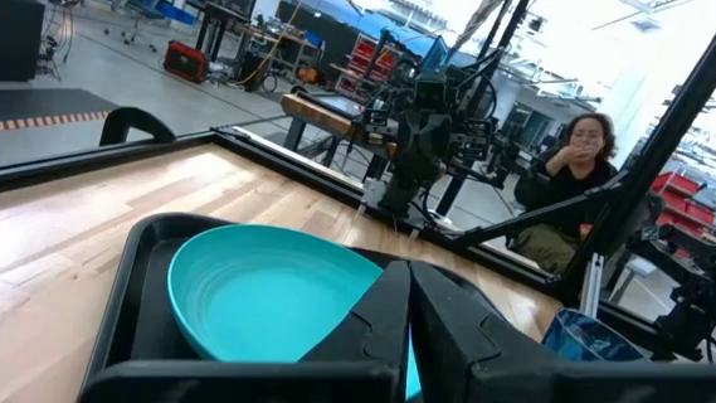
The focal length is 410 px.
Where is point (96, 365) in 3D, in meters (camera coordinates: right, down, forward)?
(-0.156, 0.098, 0.246)

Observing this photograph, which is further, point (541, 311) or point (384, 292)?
point (541, 311)

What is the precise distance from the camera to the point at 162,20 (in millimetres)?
5491

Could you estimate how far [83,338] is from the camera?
0.287m

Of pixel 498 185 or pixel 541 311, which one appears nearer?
pixel 541 311

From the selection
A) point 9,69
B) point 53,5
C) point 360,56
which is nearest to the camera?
point 9,69

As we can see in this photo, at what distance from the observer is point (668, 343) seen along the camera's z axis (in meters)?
0.760

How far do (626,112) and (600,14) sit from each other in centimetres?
113.3

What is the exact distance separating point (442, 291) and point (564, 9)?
5.434 meters

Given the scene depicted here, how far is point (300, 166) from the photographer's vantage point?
2.683ft

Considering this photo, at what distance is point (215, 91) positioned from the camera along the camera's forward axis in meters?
4.939

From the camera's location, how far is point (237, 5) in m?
5.102

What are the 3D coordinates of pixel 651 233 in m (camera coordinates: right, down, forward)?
(0.548, 0.060, 0.730)

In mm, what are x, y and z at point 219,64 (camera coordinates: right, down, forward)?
(-1772, -1754, 5327)

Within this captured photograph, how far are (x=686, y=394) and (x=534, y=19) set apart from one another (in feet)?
17.677

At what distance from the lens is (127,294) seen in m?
0.318

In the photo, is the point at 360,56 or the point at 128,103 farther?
the point at 360,56

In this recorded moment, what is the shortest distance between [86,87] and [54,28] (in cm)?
103.9

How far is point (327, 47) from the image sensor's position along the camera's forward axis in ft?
16.534

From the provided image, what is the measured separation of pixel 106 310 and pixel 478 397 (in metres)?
0.305

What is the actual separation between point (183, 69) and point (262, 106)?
0.971 m

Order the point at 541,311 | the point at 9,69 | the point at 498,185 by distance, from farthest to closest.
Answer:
1. the point at 9,69
2. the point at 498,185
3. the point at 541,311

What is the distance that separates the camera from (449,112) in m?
0.598
